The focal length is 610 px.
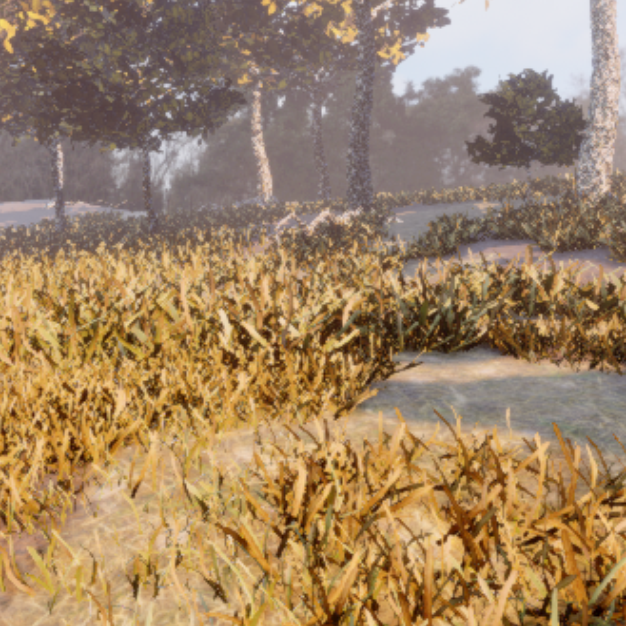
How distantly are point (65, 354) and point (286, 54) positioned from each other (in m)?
43.5

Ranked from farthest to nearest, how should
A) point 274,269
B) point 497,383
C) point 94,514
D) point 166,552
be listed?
point 274,269 > point 497,383 > point 94,514 > point 166,552

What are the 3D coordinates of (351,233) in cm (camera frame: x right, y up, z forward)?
(155, 391, 2956)

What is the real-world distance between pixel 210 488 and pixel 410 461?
149cm

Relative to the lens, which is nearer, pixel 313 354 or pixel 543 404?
pixel 543 404

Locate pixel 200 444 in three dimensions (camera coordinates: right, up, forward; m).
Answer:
(-0.90, -1.01, 4.72)

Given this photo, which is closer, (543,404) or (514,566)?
(514,566)

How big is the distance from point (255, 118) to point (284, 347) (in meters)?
53.6

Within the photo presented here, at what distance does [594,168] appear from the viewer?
27658mm

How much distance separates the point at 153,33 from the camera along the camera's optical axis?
3318 centimetres

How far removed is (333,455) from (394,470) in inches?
17.6

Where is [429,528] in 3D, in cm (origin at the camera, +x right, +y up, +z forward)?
(64, -126, 392)

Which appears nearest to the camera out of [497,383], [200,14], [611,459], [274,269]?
[611,459]

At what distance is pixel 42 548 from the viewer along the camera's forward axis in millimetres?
3750

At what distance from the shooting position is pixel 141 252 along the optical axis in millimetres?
29776

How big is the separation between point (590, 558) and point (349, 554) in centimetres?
113

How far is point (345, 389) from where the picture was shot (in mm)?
6325

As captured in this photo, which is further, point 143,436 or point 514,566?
point 143,436

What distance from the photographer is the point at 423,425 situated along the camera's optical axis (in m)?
5.76

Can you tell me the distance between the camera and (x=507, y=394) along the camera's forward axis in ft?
22.4

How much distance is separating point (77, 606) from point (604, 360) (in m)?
7.24

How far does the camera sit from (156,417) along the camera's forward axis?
534cm

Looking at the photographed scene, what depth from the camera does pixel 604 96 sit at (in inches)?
1081
